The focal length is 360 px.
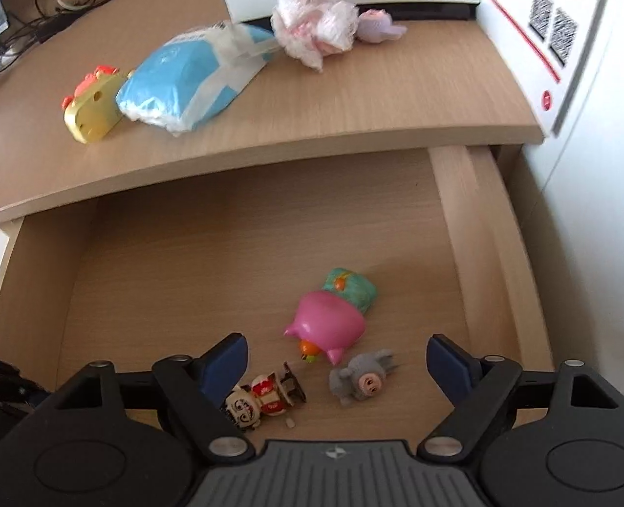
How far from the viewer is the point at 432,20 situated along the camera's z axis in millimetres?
255

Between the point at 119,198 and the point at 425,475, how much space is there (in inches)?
15.48

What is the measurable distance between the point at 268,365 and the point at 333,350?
5.2 cm

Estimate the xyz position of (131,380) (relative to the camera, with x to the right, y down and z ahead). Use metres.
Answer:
(-0.048, 0.033, 0.083)

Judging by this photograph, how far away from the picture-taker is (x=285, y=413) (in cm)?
23.4

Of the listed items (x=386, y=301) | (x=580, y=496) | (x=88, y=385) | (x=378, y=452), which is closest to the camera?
(x=580, y=496)

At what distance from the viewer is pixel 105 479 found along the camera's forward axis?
4.1 cm

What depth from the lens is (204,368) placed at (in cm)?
9.8

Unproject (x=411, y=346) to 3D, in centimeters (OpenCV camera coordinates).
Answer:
(6.8, 6.5, 23.9)

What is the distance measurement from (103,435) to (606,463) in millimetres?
87

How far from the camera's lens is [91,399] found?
0.237ft

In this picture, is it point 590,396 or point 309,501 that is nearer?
point 309,501

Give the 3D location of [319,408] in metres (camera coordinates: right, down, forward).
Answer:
(0.004, 0.106, 0.232)

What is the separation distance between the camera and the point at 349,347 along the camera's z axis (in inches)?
9.38

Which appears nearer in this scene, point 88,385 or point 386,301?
point 88,385

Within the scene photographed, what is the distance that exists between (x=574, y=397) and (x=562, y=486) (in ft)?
0.13

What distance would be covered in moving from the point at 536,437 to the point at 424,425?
18.4cm

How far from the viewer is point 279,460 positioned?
0.170 ft

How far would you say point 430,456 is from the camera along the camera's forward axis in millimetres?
51

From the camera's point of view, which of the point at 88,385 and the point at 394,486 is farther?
the point at 88,385

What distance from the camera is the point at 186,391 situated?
0.246 feet

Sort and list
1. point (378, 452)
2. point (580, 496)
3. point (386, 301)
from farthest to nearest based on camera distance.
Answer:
1. point (386, 301)
2. point (378, 452)
3. point (580, 496)

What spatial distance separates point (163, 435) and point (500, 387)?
0.07m
